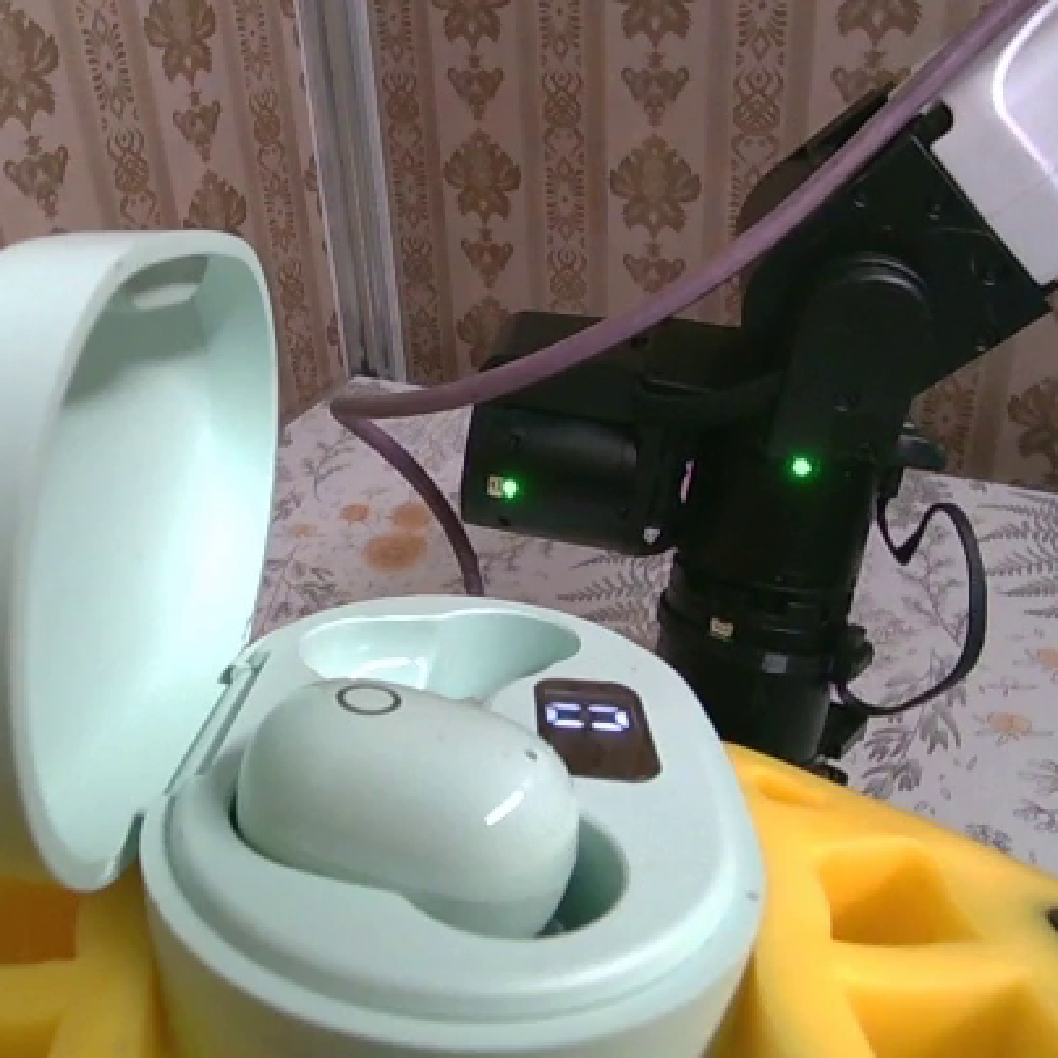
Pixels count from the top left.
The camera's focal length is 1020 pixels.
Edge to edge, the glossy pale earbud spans 1 centimetre.
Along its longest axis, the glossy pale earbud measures 2 centimetres.
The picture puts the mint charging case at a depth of 7 centimetres.
